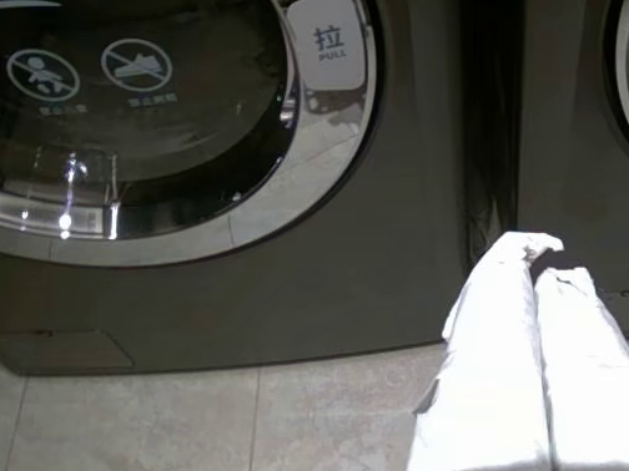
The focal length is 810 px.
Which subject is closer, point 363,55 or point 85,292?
point 363,55

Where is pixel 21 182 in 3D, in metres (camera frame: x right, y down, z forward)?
(-0.272, -0.047, 0.844)

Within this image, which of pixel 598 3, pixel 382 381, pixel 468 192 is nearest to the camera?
pixel 598 3

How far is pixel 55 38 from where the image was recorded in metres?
0.701

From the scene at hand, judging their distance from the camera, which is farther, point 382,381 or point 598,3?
point 382,381

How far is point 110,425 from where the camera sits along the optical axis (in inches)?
47.10

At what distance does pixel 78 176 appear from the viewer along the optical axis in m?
0.837

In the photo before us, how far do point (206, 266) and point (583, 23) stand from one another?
1.644 feet

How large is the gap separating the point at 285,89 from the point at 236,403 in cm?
57.6

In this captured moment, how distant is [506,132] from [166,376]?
63.4 centimetres

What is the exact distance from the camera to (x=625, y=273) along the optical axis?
3.142 ft

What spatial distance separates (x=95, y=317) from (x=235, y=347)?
18.3 centimetres

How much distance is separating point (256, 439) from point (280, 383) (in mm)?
88

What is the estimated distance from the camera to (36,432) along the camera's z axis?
121.0 cm

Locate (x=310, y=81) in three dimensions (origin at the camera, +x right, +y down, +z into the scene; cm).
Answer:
(-0.1, -12.9, 72.2)

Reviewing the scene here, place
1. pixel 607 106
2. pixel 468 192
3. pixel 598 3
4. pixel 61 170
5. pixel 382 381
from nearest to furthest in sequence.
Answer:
pixel 598 3, pixel 607 106, pixel 61 170, pixel 468 192, pixel 382 381

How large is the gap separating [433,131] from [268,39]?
189mm

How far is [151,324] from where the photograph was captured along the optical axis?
108.1cm

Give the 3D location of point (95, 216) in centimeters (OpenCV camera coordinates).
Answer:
(-21.4, -1.7, 87.6)

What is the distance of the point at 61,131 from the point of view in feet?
2.580

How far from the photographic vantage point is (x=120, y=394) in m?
1.222

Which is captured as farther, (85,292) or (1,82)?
(85,292)

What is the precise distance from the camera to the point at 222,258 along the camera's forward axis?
37.62 inches
